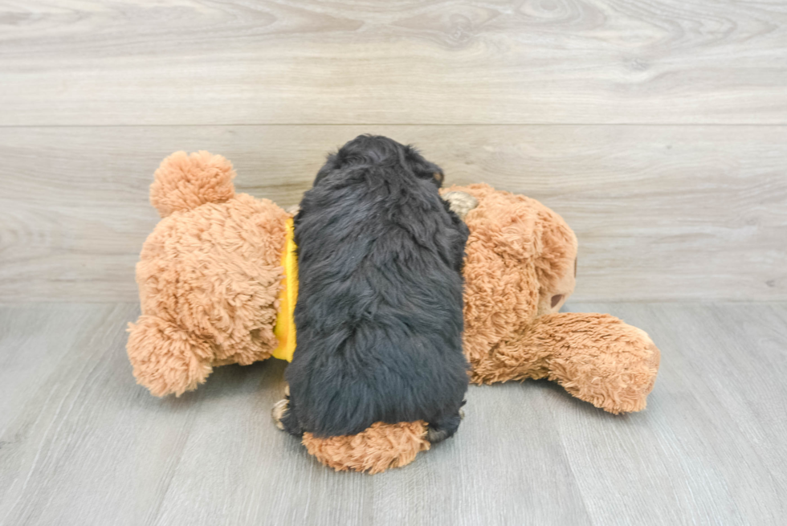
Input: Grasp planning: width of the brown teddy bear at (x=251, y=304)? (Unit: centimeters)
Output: roughly 27 cm
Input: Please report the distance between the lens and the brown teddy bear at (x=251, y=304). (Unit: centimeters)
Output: roughly 67 cm
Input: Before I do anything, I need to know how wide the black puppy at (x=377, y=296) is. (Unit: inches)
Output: roughly 5 in
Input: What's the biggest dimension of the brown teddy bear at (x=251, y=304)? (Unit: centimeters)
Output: roughly 49 cm
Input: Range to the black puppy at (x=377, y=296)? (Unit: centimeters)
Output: roughly 61 cm
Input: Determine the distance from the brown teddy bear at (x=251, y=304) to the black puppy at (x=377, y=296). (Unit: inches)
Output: roughly 5 in
